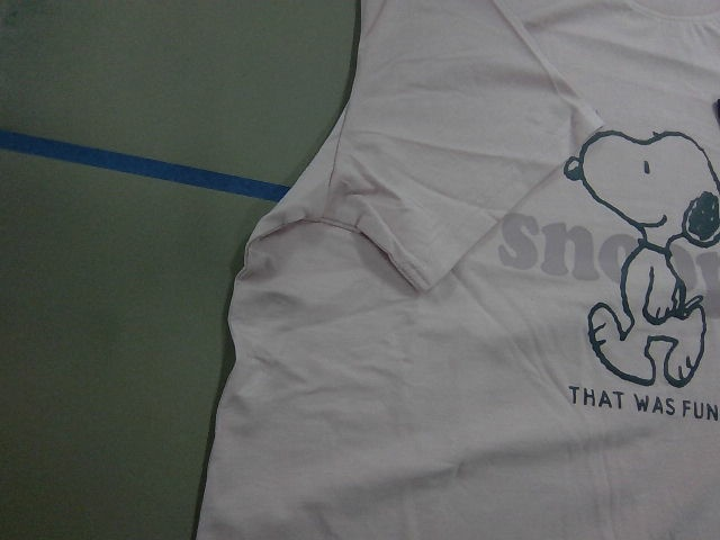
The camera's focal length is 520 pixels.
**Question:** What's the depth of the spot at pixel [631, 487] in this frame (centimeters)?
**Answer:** 30.7 centimeters.

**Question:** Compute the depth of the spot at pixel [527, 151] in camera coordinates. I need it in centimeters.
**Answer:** 32.9 centimeters.

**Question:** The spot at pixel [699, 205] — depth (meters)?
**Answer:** 0.350 meters.

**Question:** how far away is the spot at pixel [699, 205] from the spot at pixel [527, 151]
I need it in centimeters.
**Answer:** 12.8 centimeters.

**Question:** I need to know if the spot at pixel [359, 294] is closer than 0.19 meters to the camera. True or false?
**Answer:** False.

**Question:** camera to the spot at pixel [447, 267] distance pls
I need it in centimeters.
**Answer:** 30.6 centimeters.

